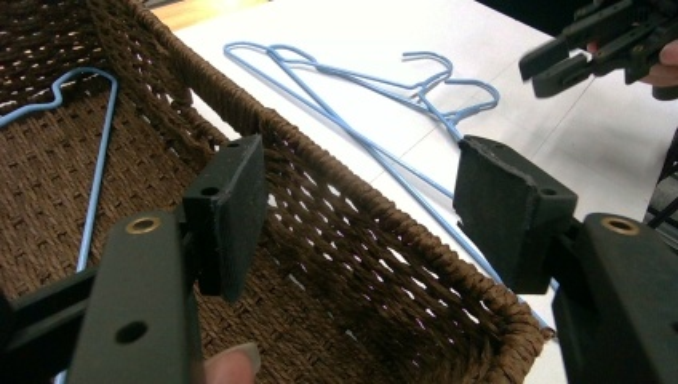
What's the distance to the point at column 403, row 324 from the camera position? I need it in millimeters. Tell me briefly.
Answer:
It's roughly 167 mm from the lens.
What is the depth value of the point at column 199, row 272? I need it in millimeters. Tell me briefly.
Answer:
Approximately 82 mm.
From this vantage point, how far off is the point at column 170, row 66? I need it in millimeters. Tell me briefly.
Answer:
Approximately 216 mm.
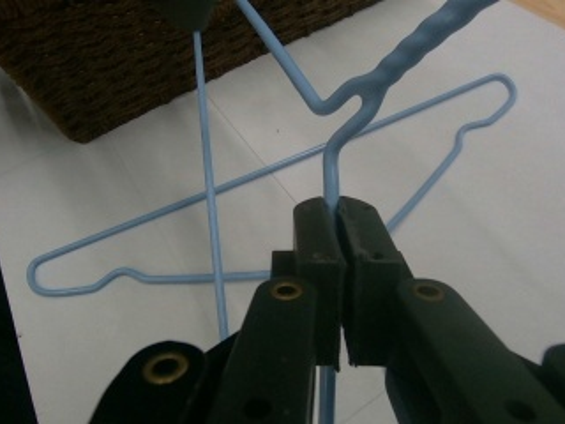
What's the distance to the point at column 59, row 398 from the camera position? I need it in millimeters. Tell me briefly.
Answer:
It's roughly 228 mm from the lens.
What is the depth value of the point at column 493, row 207? I need it in millimeters. Tell me briefly.
Answer:
Approximately 255 mm.
From this vantage point, how far off is the point at column 431, row 133? I need it in millimeters. Tell me briefly.
Answer:
Approximately 294 mm.
